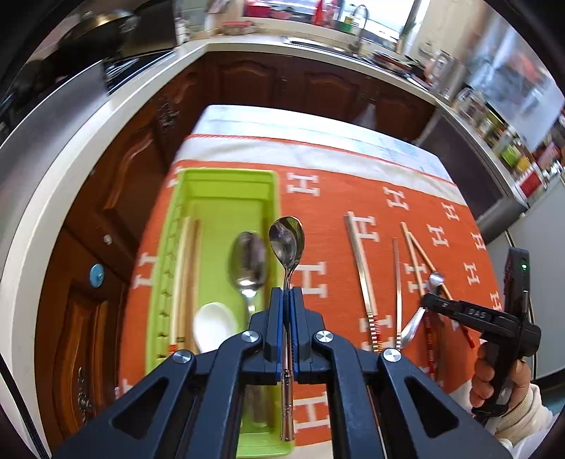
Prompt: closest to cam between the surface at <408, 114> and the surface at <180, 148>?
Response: surface at <180, 148>

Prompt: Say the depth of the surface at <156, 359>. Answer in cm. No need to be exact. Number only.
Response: 14

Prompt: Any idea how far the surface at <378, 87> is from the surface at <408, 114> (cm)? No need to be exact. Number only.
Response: 23

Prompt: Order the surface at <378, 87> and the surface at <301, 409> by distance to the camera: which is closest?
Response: surface at <301, 409>

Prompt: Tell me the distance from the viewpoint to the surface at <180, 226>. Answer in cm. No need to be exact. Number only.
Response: 23

